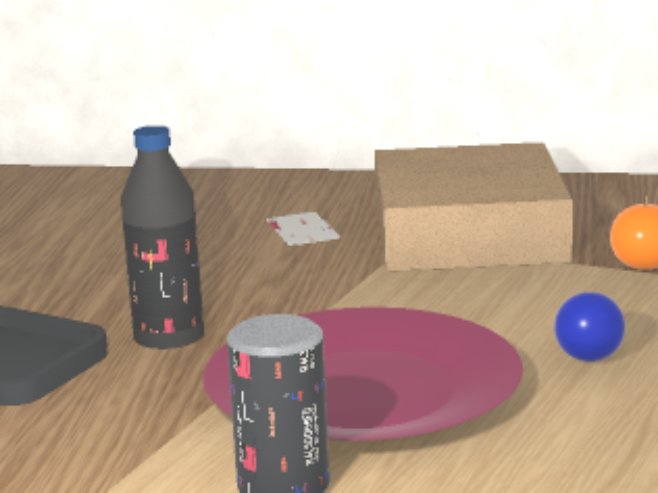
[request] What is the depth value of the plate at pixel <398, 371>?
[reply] 1.35 m.
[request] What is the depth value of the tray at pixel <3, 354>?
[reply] 1.42 m.
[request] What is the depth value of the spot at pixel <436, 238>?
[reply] 1.56 m.
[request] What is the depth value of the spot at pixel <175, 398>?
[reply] 1.33 m.
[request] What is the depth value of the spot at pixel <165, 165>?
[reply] 1.38 m.
